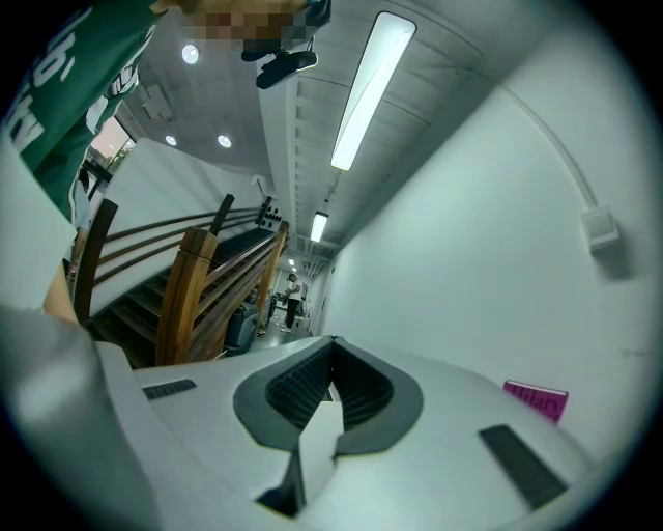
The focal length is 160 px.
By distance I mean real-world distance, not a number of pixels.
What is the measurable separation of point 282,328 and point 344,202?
127.67 inches

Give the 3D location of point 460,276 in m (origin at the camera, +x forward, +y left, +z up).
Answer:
(0.517, -0.502, -0.054)

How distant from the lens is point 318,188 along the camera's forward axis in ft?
6.94

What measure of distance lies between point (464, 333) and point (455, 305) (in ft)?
0.38

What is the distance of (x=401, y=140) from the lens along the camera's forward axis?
3.726 ft

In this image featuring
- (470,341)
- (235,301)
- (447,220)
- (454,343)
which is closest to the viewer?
(470,341)

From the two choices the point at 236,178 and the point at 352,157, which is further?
the point at 236,178

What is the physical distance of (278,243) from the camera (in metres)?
2.77

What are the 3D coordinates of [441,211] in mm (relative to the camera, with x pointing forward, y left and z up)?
(704, -571, 273)

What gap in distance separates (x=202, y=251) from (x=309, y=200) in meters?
1.99

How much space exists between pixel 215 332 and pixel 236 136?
2655 mm

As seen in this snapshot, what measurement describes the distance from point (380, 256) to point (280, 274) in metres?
3.05

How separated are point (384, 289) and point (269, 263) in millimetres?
2259

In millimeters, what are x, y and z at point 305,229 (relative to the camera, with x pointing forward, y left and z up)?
(3606, 669, 783)

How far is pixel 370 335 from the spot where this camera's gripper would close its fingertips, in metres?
1.16

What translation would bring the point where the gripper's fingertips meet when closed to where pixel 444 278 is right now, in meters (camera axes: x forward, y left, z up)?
(0.492, -0.496, -0.015)

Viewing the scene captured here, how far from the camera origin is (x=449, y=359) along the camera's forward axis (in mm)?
445

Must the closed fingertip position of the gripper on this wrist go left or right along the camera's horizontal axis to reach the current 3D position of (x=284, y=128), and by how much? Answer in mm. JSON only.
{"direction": "left", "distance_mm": 421}

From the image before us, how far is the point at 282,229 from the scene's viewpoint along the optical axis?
2882mm

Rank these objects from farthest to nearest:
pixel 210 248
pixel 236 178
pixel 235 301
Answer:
pixel 236 178
pixel 235 301
pixel 210 248

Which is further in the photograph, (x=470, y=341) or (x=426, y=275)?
(x=426, y=275)

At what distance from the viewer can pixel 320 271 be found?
4.00 m

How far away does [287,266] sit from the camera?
3940mm

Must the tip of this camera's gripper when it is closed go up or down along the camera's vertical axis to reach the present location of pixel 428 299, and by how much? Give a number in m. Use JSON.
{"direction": "down", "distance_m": 0.119}

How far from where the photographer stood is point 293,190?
2.14 m

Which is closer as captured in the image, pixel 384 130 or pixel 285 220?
pixel 384 130

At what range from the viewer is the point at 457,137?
1.980 feet
